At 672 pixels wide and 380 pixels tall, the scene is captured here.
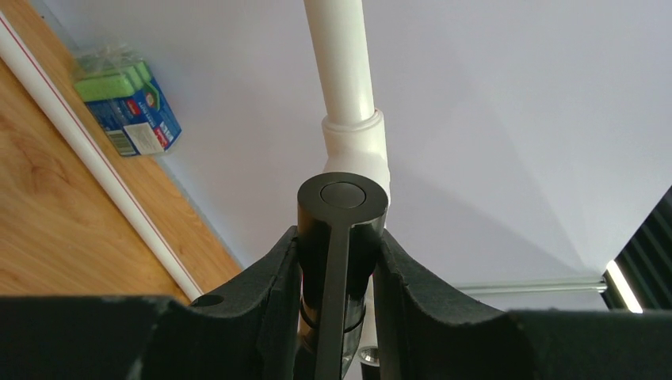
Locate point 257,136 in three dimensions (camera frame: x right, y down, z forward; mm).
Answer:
(-144, -97, 584)

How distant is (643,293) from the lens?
7.974 feet

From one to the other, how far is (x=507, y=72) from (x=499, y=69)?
0.015 m

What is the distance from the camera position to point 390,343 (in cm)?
10.2

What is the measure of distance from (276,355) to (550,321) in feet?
0.221

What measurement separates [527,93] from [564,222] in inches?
15.12

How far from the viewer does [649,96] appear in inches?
20.84

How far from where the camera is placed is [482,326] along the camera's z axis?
4.3cm

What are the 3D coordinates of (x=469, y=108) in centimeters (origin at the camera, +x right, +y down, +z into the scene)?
(20.2, -13.5, 54.2)

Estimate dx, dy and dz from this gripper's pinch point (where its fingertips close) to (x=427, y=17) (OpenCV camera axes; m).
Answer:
(0.112, -0.245, 0.291)

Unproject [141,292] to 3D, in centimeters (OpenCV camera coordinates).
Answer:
(-31.3, 15.5, 52.9)

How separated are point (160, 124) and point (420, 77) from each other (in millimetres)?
387

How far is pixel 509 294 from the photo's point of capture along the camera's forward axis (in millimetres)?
949

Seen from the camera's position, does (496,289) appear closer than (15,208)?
No

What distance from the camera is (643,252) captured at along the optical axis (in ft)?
8.189

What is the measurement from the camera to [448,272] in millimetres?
922

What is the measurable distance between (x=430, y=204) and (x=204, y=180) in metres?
0.457

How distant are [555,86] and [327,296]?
0.564 m

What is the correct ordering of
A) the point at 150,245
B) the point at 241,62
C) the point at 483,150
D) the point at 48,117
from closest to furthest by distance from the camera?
the point at 48,117 → the point at 241,62 → the point at 150,245 → the point at 483,150

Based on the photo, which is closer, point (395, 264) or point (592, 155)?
point (395, 264)

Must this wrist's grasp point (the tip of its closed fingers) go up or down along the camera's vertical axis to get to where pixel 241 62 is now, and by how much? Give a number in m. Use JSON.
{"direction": "up", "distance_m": 0.204}

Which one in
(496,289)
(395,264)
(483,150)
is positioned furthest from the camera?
(496,289)

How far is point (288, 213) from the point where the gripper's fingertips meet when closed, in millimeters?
601

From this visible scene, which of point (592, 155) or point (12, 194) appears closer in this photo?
point (12, 194)

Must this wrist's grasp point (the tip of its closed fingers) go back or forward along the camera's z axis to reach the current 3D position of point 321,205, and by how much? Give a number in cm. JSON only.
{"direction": "back", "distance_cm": 3.5}

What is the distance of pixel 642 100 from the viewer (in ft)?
1.757

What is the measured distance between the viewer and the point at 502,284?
96.3cm
